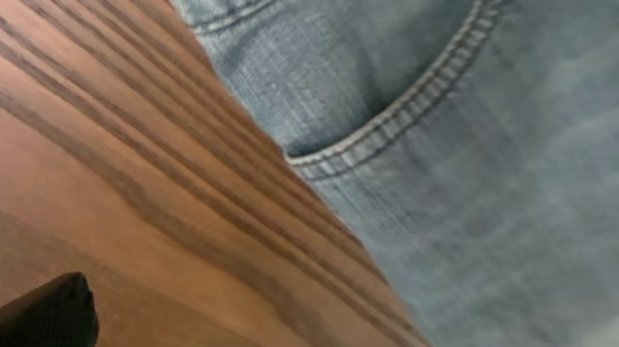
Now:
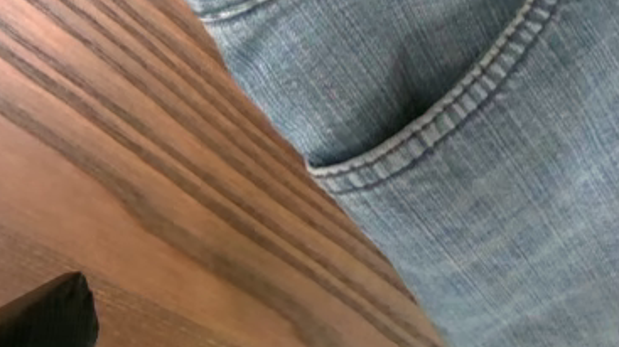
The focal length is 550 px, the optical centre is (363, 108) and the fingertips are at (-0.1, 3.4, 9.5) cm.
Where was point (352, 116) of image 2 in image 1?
[324, 112]
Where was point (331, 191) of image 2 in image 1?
[307, 178]
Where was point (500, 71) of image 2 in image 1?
[450, 73]
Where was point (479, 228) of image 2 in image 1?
[438, 211]
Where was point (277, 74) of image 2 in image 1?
[258, 77]
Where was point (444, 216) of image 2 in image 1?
[406, 200]
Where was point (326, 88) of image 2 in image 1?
[301, 89]
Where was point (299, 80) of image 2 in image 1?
[277, 82]
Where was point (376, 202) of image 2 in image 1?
[346, 187]
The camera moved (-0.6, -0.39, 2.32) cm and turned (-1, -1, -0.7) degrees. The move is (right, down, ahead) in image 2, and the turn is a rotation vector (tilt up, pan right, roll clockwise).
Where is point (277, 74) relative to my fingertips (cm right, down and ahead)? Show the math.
Match in image 1: (258, 77)
Lens distortion: small
Without the rotation = (258, 77) rotated by (1, 1, 0.7) degrees = (268, 66)
Parallax in x = 268 - 277 = -9 px, too small to triangulate
Depth: about 15.1 cm
Right of the camera = (x - centre x) * depth / focal length = (277 - 363) * 15.1 / 550 = -2.4 cm
Down from the camera = (y - centre y) * depth / focal length = (74 - 108) * 15.1 / 550 = -0.9 cm
From the fingertips = (right, down, depth) - fingertips = (-2.4, -0.9, 15.1) - (-0.1, 3.4, 9.5) = (-2.3, -4.3, 5.6) cm
Would the fingertips close on that exact spot? no
